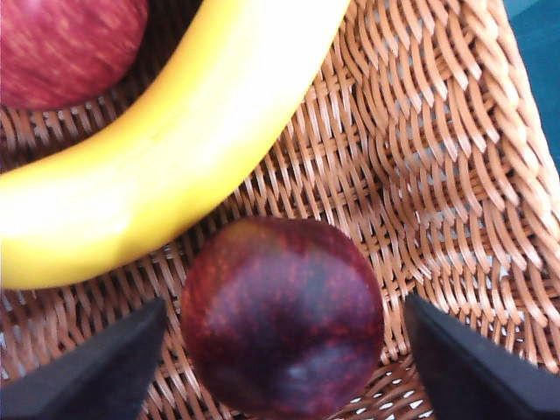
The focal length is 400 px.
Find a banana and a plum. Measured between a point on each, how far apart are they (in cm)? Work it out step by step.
Banana: at (167, 149), depth ~ 11.8 cm
Plum: at (282, 318), depth ~ 9.8 cm
Offset across the image ~ 5.6 cm
Depth offset = 11.8 - 9.8 = 2.0 cm
Total distance = sqrt(offset across the image**2 + depth offset**2) = sqrt(5.6**2 + 2.0**2) = 5.9 cm
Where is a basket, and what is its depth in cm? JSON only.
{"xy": [437, 175], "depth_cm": 14.4}
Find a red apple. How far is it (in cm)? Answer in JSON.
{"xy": [66, 45], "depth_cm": 10.3}
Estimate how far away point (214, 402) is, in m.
0.162
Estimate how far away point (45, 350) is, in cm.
14.5
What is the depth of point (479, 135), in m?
0.127
